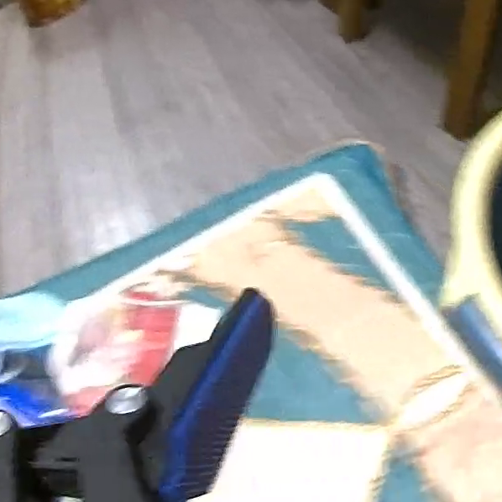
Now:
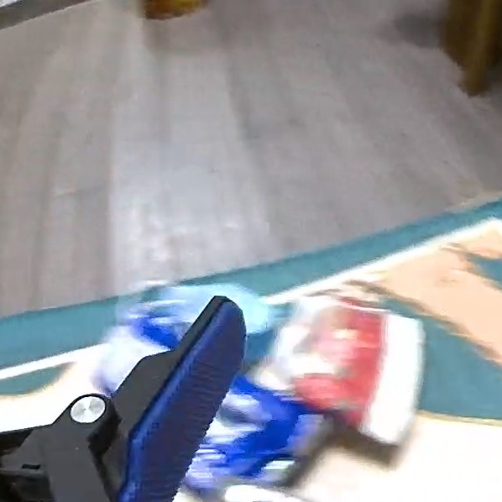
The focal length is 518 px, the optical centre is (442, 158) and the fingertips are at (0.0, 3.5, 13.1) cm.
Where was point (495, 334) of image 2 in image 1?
[313, 314]
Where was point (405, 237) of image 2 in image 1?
[220, 210]
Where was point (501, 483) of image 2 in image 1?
[332, 499]
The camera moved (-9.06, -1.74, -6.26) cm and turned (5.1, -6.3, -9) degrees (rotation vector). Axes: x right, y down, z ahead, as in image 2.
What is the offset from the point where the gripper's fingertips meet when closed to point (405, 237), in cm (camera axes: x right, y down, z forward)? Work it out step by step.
In image 1: (220, 210)
Lens distortion: too large to triangulate
Depth ~ 38.8 cm
Right of the camera = (x - centre x) * depth / focal length = (405 - 442) * 38.8 / 518 = -2.8 cm
Down from the camera = (y - centre y) * depth / focal length = (237 - 158) * 38.8 / 518 = 5.9 cm
Offset = (right, down, depth) - fingertips = (-2.8, 5.9, 38.8) - (0.0, 3.5, 13.1) = (-2.8, 2.4, 25.7) cm
Would the fingertips close on that exact spot? no
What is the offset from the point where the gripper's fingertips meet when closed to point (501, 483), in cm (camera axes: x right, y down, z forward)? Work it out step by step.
In image 1: (332, 499)
Lens distortion: too large to triangulate
Depth ~ 25.5 cm
Right of the camera ~ 3.4 cm
Down from the camera ~ 18.8 cm
Offset = (right, down, depth) - fingertips = (3.4, 18.8, 25.5) - (0.0, 3.5, 13.1) = (3.4, 15.3, 12.4) cm
Would the fingertips close on that exact spot? no
